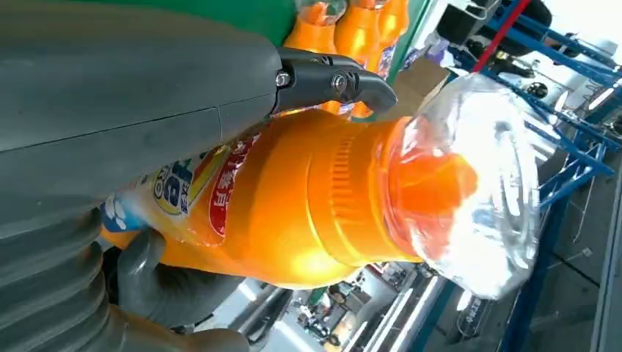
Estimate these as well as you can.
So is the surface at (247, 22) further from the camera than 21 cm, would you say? yes
